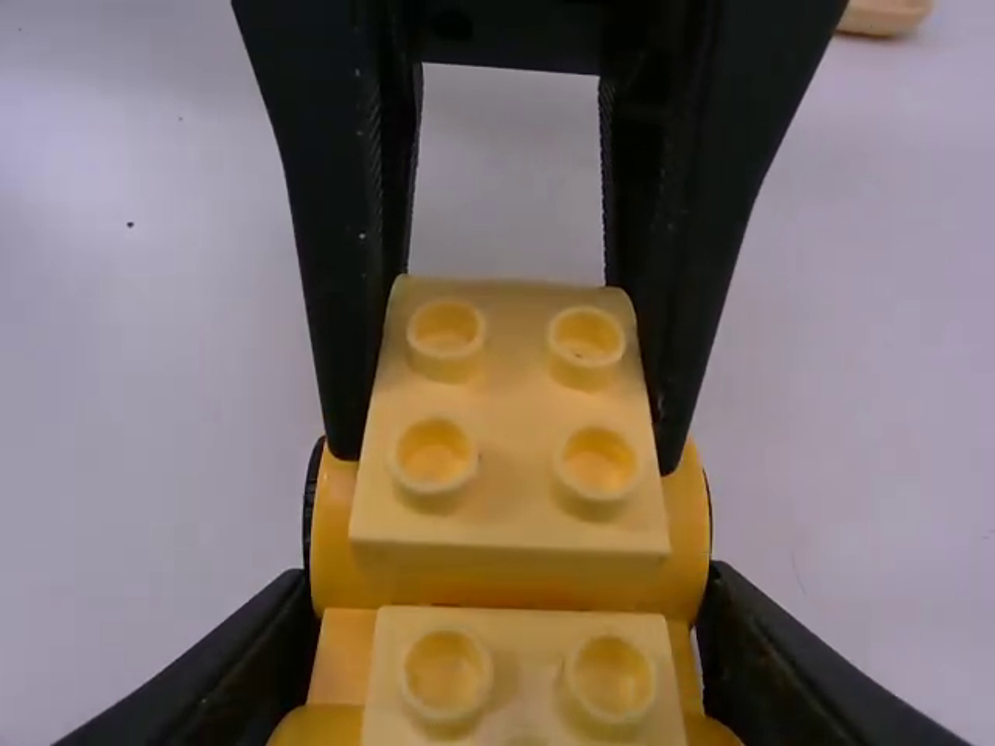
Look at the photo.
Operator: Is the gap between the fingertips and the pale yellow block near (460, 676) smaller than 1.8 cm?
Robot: no
